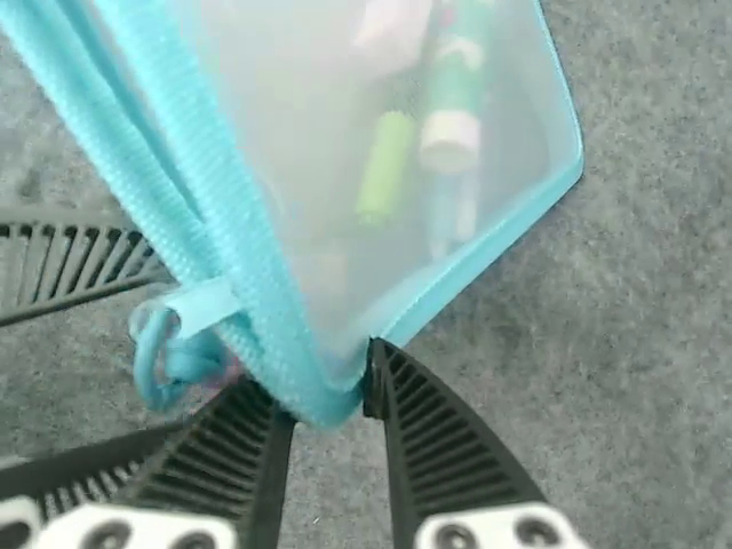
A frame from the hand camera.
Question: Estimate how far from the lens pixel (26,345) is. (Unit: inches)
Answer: Estimated at 9.1 in.

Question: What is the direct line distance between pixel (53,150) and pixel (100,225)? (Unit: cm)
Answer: Straight line: 14.3 cm.

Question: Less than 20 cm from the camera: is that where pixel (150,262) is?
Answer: yes

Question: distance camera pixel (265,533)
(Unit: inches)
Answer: Somewhere near 3.4 in.

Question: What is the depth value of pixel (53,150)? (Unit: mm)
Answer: Depth: 231 mm.

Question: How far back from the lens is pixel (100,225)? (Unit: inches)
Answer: Somewhere near 4.7 in.

